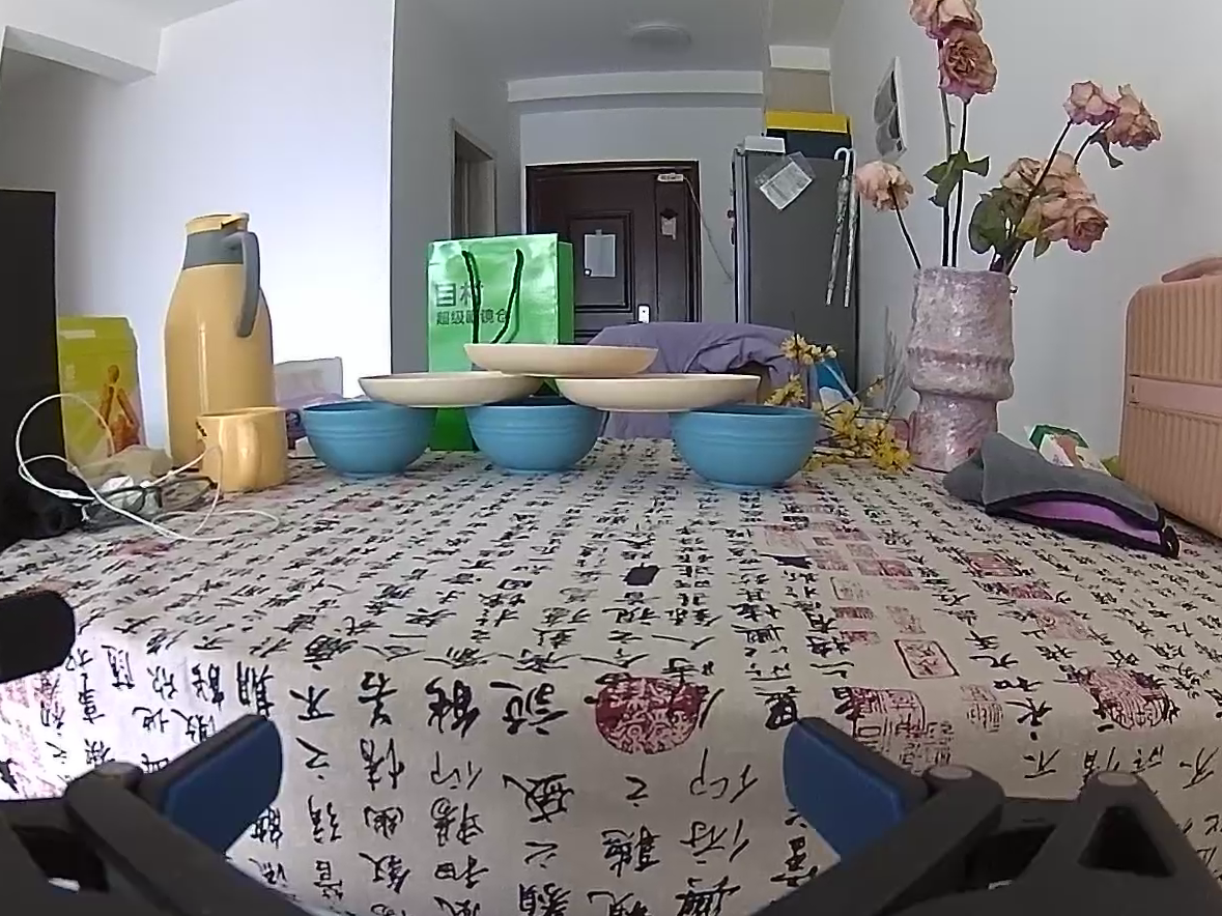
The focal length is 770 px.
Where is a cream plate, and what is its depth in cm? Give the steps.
Location: (547, 361)
Endpoints: (472, 361), (653, 361)
Apparent span = 653 − 472 = 181 px
Physical span ≈ 17.2 cm
Distance = focal length × physical span ÷ apparent span = 770 × 17.2 ÷ 181 = 73.2 cm
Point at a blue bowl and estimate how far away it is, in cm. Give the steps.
Location: (542, 431)
Endpoints: (474, 438), (600, 430)
Apparent span = √((600 − 474)² + (438 − 430)²) = 126 px
Physical span ≈ 12.4 cm
Distance = focal length × physical span ÷ apparent span = 770 × 12.4 ÷ 126 = 75.8 cm
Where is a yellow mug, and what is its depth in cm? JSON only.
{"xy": [243, 459], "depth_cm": 67.5}
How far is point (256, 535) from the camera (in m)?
0.529
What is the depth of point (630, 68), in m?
4.065
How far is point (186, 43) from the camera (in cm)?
290.2
